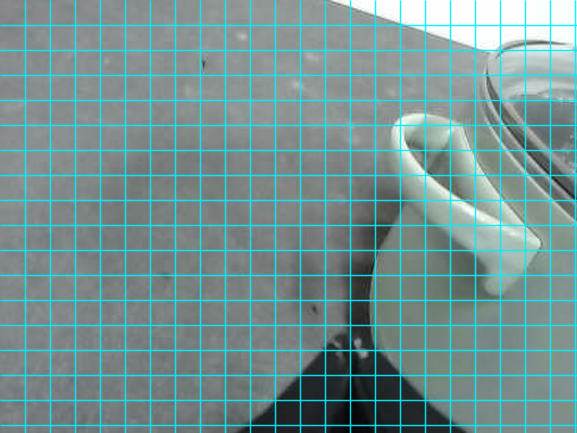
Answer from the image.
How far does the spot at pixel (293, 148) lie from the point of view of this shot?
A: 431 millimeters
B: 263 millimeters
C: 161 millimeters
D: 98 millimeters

A

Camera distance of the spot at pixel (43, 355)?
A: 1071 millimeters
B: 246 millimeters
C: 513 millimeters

B

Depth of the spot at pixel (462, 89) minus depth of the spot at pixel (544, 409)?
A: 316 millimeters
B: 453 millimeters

B

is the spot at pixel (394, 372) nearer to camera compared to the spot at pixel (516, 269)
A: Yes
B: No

A

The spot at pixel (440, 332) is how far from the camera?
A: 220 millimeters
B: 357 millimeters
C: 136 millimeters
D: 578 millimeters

A

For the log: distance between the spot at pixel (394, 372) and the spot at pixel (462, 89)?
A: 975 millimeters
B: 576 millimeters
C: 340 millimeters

B

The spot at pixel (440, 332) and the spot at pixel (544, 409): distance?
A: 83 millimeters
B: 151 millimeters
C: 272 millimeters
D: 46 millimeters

D

